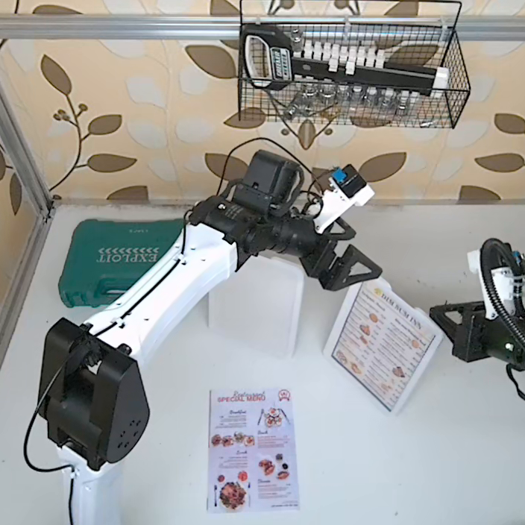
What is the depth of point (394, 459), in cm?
88.4
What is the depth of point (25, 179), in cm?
119.9
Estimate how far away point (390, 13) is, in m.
0.92
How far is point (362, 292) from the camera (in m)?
0.86
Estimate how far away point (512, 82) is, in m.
1.02
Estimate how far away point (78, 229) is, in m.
1.12
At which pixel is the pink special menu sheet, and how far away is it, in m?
(253, 452), 0.881 m
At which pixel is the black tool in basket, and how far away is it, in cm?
(270, 55), 86.1 cm
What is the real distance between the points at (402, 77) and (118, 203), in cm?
69.4
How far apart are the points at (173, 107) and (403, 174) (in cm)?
50.7
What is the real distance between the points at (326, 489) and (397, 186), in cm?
65.4
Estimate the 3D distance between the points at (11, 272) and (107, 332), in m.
0.77
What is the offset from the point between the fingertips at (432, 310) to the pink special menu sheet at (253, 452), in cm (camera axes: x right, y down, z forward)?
-25.7, 23.7, 10.6
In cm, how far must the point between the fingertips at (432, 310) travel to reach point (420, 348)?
7.0
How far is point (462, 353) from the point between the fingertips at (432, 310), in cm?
10.9
